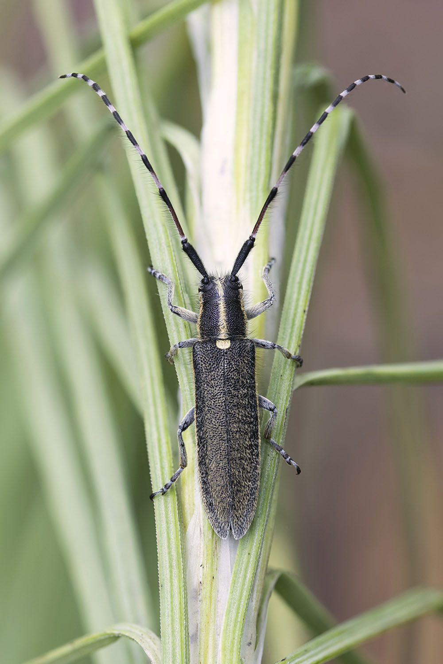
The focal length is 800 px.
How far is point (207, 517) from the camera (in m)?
0.039
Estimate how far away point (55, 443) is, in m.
0.055
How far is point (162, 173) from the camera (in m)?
0.042
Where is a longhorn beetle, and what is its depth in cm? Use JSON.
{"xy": [226, 365], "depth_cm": 5.2}
